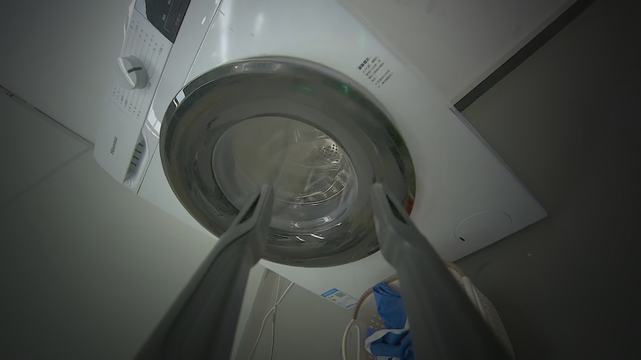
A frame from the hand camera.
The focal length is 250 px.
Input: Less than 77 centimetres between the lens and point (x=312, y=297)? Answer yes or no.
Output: No
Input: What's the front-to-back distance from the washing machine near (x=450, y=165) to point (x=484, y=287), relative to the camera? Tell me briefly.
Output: My estimate is 9.8 centimetres.
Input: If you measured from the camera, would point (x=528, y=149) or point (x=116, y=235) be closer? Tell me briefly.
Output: Looks like point (x=528, y=149).
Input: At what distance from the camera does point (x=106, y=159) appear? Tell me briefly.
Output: I'd say 56.4 centimetres.
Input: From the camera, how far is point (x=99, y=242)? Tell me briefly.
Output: Its depth is about 103.0 centimetres.
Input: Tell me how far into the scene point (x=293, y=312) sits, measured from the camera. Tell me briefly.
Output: 114.7 centimetres.
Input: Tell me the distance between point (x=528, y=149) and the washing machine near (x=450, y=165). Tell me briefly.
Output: 38.3 centimetres or so.
